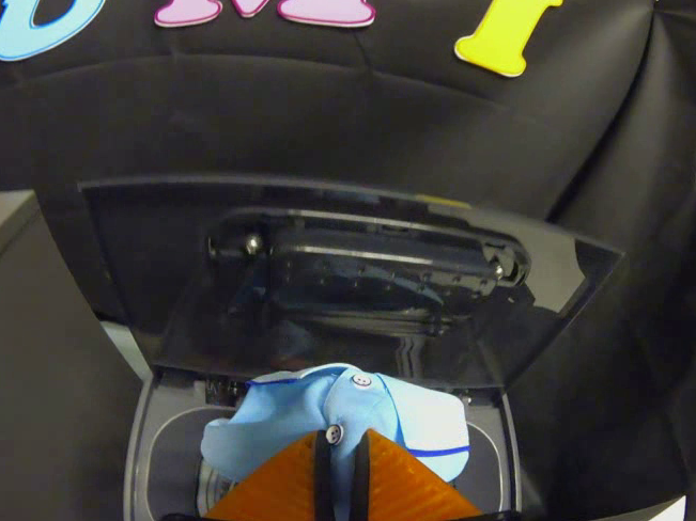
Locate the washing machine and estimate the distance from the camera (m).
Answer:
(157,470), 0.201 m

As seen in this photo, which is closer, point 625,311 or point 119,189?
point 119,189

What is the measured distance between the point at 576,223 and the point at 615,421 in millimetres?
559

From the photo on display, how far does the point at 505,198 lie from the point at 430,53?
1.354 ft

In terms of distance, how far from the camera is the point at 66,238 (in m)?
0.63

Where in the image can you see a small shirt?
[339,411]

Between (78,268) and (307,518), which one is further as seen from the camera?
(78,268)

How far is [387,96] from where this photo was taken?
0.54 meters

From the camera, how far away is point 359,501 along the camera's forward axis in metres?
0.08

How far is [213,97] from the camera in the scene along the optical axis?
0.50m

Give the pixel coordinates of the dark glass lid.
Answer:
[350, 278]

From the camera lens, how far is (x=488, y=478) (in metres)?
0.26

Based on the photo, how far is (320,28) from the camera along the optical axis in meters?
0.43

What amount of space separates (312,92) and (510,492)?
0.70 meters

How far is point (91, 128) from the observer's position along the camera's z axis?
1.531 feet

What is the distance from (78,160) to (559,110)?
38.73 inches

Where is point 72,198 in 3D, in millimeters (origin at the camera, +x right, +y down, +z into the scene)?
(-602, -172, 559)

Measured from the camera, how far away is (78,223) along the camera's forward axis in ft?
2.01

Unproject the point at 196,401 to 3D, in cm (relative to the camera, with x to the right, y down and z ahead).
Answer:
(-13.9, 14.5, 26.5)
